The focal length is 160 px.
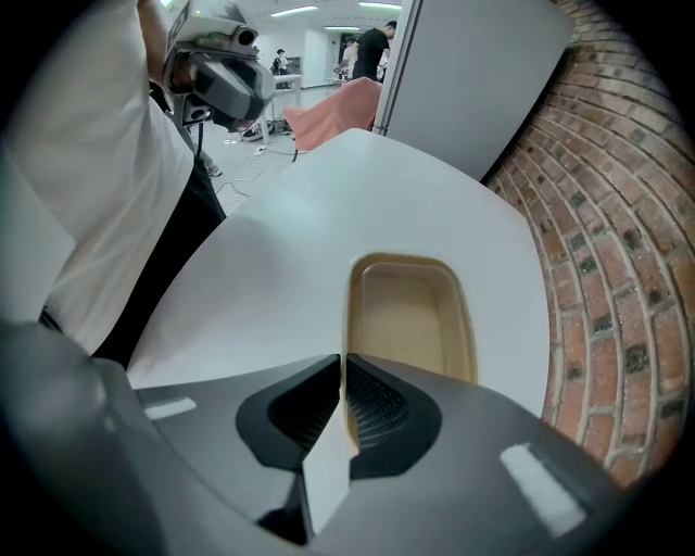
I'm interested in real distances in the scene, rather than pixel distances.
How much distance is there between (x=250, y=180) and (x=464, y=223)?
1.590 metres

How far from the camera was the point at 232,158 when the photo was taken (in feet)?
4.407

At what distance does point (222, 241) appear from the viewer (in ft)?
0.620

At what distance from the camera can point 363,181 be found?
0.885 feet

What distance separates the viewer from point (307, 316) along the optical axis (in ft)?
0.543

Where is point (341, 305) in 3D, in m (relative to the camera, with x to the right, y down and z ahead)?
(-0.006, 0.033, 0.175)

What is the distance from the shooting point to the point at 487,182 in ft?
1.932

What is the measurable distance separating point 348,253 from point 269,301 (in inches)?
4.24

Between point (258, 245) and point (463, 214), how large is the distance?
1.180 feet

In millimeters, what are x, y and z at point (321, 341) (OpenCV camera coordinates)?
(-25, 67, 157)

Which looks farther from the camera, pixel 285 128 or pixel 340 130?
pixel 285 128

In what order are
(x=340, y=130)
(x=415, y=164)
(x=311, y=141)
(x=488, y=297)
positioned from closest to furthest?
(x=488, y=297) → (x=415, y=164) → (x=340, y=130) → (x=311, y=141)

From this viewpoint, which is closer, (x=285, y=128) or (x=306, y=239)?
(x=306, y=239)

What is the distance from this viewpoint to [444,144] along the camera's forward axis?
20.34 inches

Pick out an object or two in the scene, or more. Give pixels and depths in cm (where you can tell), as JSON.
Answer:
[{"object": "tray", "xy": [412, 316], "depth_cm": 17.0}, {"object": "grey partition", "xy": [467, 77]}]

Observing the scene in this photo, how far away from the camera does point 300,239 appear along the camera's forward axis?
20.4 centimetres

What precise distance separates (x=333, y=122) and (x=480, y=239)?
3.517ft

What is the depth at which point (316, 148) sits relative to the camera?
310 millimetres
